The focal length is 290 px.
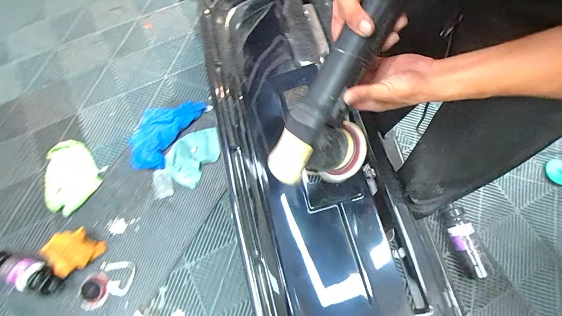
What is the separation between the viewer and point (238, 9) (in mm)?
848

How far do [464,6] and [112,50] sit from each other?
1.345 metres

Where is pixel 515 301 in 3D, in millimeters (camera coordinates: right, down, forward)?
(810, 496, 986)

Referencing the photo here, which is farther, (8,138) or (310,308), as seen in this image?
(8,138)

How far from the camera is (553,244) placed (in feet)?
3.424

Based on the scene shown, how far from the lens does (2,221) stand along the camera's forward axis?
1.047 metres

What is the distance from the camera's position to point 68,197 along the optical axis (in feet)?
3.467

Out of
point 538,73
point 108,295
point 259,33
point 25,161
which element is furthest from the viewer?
point 25,161

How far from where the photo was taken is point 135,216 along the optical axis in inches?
40.93

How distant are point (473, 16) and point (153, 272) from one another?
109.1cm

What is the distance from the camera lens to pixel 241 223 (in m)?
0.591

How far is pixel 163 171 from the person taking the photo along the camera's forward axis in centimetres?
108.3

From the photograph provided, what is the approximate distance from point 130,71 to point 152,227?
0.683 metres

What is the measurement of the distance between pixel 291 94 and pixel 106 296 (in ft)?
2.925

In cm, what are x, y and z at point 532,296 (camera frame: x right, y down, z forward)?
(87.5, 48.0, 99.1)

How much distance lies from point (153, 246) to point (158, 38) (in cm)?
92.0

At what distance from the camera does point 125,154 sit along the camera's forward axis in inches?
43.66

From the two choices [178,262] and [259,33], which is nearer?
[259,33]

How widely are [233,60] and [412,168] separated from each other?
21.24 inches

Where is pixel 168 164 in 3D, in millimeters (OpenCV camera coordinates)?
(-429, 26, 1089)

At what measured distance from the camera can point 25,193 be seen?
1.086m

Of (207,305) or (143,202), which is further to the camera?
(143,202)

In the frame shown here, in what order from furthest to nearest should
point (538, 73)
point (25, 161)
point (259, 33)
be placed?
point (25, 161) > point (259, 33) > point (538, 73)
